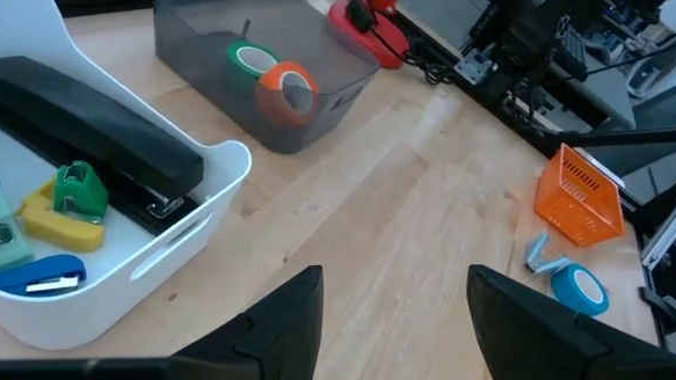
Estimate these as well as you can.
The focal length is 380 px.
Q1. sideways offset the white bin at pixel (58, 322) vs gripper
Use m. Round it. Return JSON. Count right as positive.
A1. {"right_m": -0.14}

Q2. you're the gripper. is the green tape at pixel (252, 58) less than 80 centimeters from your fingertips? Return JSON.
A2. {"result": true}

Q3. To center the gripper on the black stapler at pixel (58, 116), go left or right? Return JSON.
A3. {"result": "left"}

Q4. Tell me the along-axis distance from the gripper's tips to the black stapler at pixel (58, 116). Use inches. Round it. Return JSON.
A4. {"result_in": 5}

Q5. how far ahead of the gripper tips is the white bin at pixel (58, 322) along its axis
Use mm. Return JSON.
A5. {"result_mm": 36}

